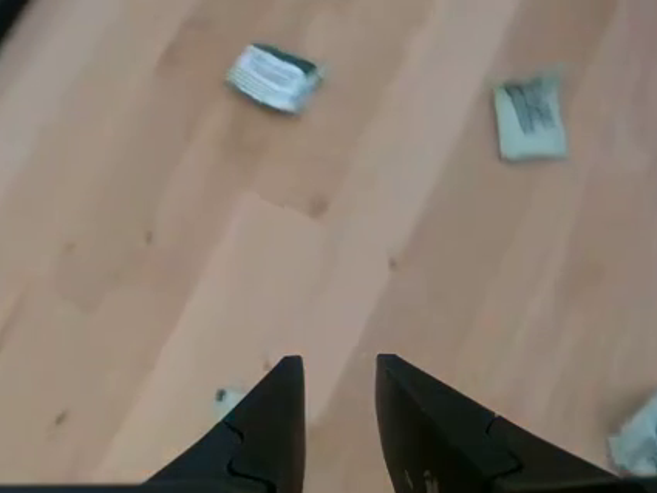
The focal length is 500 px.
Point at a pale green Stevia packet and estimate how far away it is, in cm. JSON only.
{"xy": [526, 99], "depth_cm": 27.8}
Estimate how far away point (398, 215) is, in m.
0.277
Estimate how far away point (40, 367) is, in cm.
28.8
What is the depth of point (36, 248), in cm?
30.5
